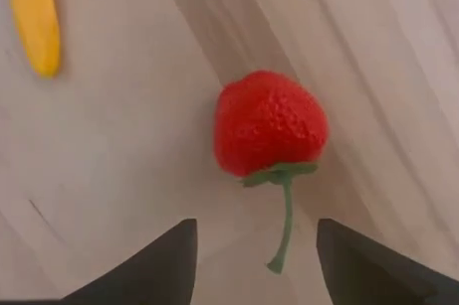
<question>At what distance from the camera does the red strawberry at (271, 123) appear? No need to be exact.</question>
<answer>It's 10 cm away.</answer>
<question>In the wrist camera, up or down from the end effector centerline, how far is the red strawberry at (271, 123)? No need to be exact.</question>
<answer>Roughly 4 cm up.</answer>
